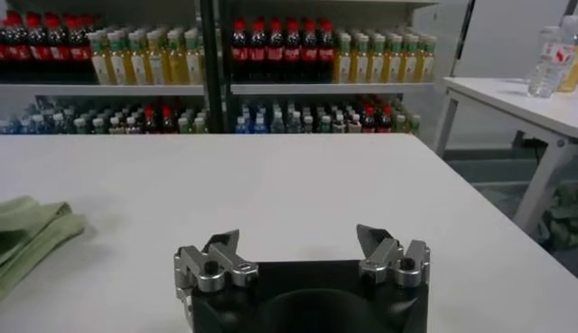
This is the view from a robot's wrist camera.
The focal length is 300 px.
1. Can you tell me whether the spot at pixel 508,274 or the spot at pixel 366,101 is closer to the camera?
the spot at pixel 508,274
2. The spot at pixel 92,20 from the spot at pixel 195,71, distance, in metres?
0.48 m
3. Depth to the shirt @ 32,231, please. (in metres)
0.31 m
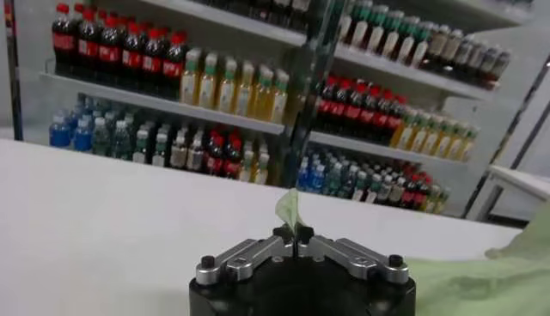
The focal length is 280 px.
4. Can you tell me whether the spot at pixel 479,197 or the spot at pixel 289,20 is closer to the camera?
the spot at pixel 289,20
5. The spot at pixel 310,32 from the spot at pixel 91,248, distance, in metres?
1.02 m
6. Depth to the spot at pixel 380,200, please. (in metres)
1.40 m
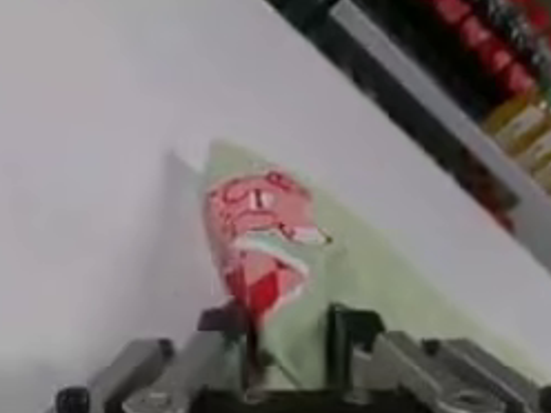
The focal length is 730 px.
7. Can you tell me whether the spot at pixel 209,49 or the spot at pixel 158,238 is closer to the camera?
the spot at pixel 158,238
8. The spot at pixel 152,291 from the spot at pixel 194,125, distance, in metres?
0.11 m
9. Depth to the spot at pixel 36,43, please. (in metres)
0.27 m
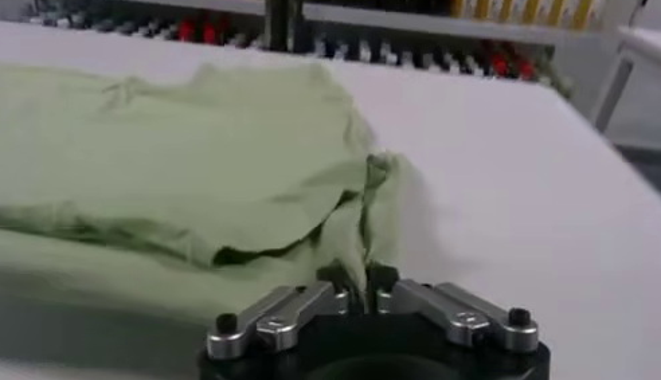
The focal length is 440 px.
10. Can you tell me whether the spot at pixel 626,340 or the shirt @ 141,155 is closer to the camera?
the spot at pixel 626,340
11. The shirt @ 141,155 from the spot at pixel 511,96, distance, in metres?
0.46 m
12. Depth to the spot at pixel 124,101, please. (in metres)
0.43 m
